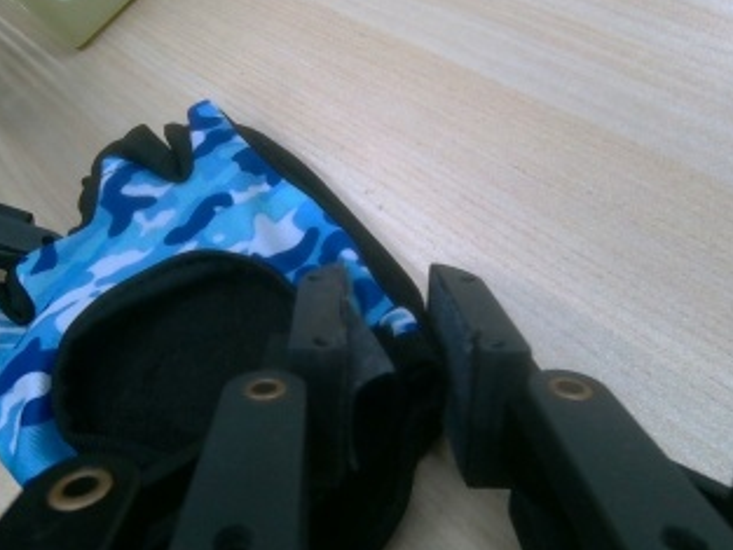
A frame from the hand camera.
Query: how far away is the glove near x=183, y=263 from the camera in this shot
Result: 100 mm
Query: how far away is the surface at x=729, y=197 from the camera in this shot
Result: 114 mm
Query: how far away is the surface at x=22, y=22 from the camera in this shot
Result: 221 mm
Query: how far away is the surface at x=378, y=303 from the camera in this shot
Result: 92 mm
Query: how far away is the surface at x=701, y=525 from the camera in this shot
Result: 49 mm
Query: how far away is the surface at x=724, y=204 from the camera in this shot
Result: 114 mm
